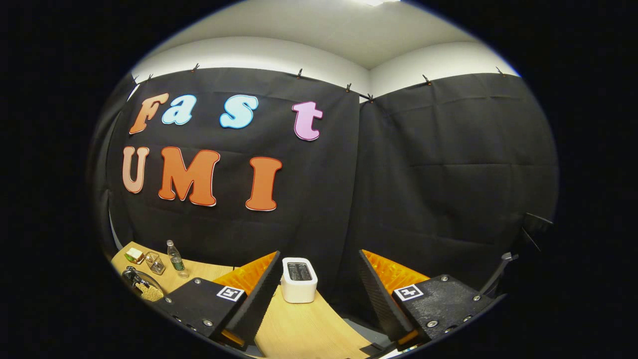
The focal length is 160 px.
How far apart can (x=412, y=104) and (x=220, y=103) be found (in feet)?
3.28

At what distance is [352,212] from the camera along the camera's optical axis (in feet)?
3.50

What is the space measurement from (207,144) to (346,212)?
920 mm

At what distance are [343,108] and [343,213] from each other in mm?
771

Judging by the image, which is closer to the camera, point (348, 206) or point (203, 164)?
point (203, 164)

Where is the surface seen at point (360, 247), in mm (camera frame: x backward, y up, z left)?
(-978, -380, -298)

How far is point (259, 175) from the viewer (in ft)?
2.58

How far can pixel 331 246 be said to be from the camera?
3.385 feet

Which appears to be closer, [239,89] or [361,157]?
[239,89]

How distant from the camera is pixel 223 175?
71.4cm

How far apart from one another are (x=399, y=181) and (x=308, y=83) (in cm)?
82.6

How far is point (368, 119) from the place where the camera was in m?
0.94

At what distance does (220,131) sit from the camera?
0.66 metres

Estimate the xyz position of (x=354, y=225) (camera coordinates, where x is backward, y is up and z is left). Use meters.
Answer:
(-1.048, -0.223, -0.267)

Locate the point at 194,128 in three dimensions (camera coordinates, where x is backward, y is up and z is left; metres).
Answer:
(-0.593, 0.379, 0.602)

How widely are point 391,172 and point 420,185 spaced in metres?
0.20

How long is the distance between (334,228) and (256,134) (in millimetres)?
765

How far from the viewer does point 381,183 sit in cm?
86.9

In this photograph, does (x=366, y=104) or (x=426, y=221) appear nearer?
(x=426, y=221)

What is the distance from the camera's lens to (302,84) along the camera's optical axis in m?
0.76

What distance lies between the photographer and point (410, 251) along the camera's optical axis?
662 mm
